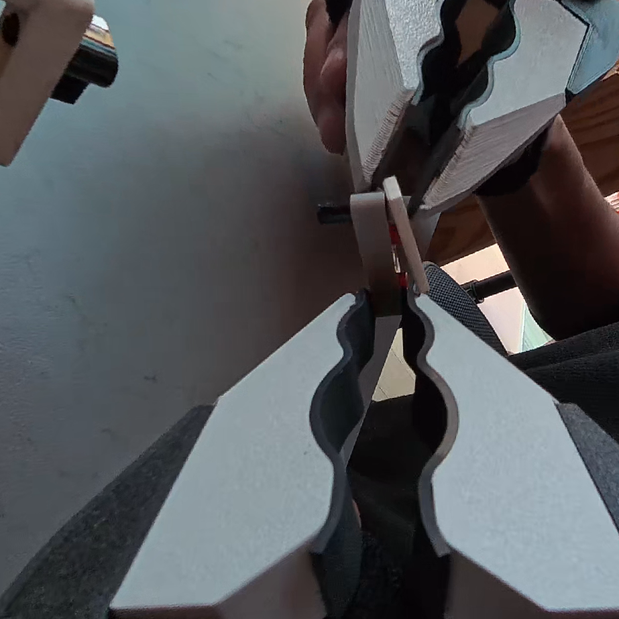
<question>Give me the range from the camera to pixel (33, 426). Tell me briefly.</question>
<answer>The camera is separated from pixel (33, 426) by 12.9 cm.</answer>
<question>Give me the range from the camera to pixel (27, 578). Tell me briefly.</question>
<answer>The camera is separated from pixel (27, 578) by 7.1 cm.</answer>
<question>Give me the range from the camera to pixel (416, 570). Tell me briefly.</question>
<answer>The camera is separated from pixel (416, 570) by 17.9 cm.</answer>
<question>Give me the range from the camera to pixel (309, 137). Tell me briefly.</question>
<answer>The camera is separated from pixel (309, 137) by 25.8 cm.</answer>
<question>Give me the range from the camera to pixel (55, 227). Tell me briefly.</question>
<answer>The camera is separated from pixel (55, 227) by 15.1 cm.</answer>
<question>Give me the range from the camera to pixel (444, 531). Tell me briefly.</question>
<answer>The camera is separated from pixel (444, 531) by 6.8 cm.</answer>
